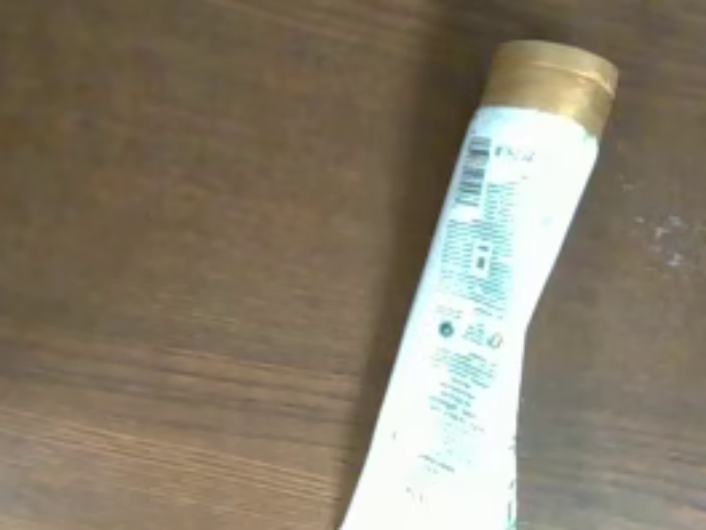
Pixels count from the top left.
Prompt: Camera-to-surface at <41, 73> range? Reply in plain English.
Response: The depth is 34.9 cm.

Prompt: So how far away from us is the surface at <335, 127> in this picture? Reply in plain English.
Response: 35.6 cm or so.

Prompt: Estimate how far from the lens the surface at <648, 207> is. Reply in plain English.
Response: The camera is 36.3 cm from the surface at <648, 207>.

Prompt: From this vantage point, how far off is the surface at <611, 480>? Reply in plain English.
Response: I'd say 36.4 cm.

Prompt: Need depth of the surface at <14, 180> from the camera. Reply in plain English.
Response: 34.8 cm.

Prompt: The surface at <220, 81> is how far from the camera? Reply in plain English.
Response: It's 35.3 cm away.

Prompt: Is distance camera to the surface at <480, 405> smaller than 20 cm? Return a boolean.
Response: false

